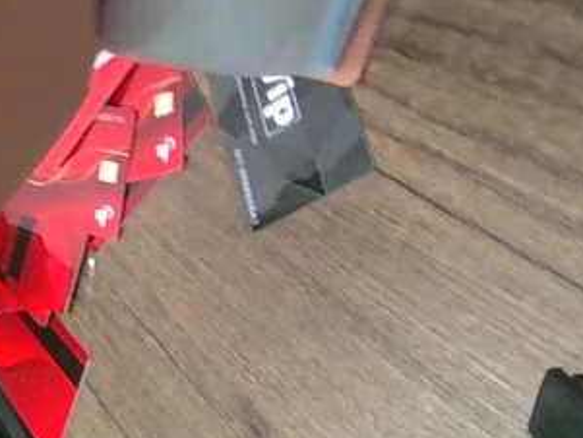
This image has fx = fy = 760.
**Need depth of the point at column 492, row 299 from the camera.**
19.8 cm from the camera.

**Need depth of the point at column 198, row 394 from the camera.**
26.4 cm from the camera.

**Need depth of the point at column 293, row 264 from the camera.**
24.0 cm from the camera.

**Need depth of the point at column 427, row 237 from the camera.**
21.0 cm from the camera.

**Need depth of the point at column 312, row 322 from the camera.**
23.4 cm from the camera.

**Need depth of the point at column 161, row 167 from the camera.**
28.5 cm from the camera.

